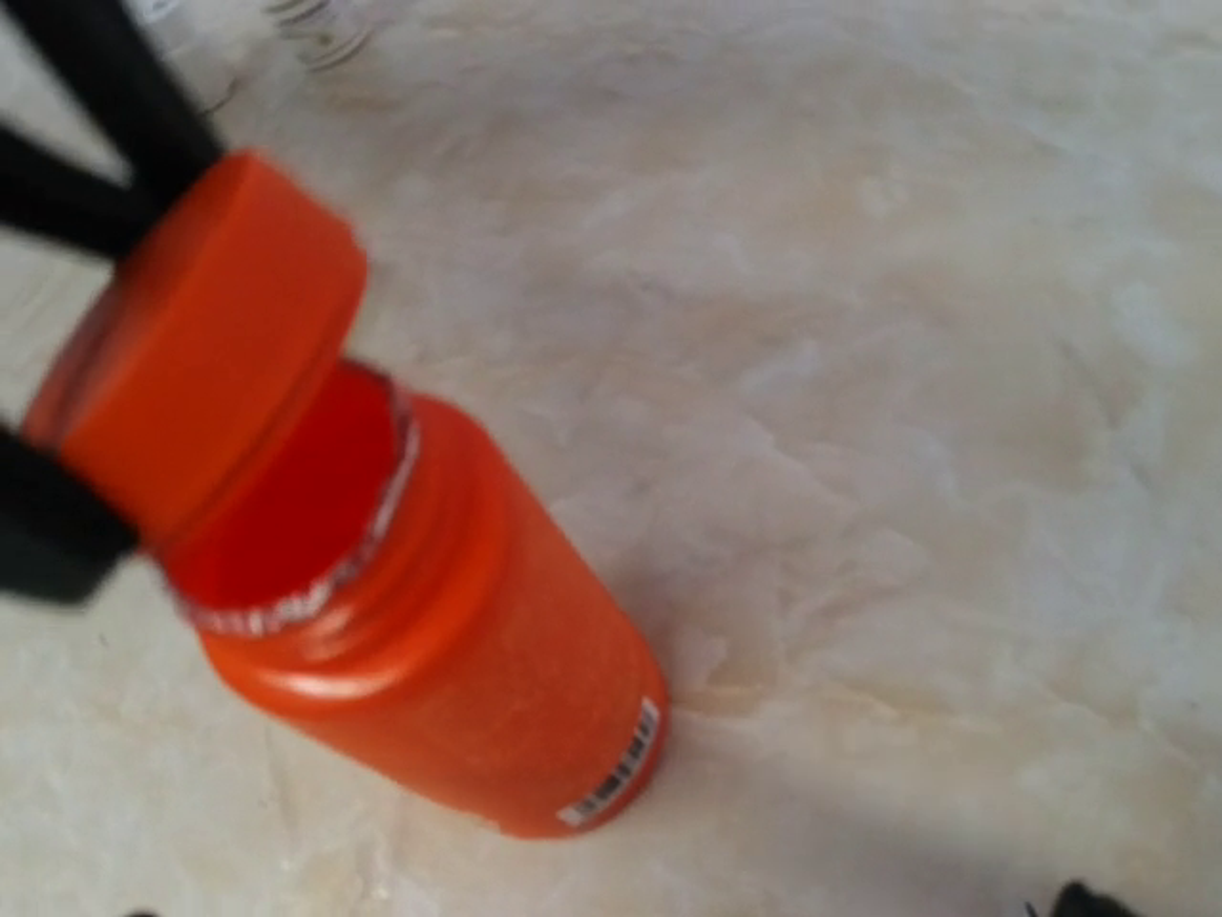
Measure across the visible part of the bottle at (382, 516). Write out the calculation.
Actual size ≈ 4.9 cm
Opposite edges: (208, 657), (484, 434)
Size in pixels = sqrt((484 - 208)^2 + (657 - 434)^2) = 355 px
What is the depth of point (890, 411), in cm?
21.7
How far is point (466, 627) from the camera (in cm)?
12.4
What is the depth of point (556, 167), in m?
0.301
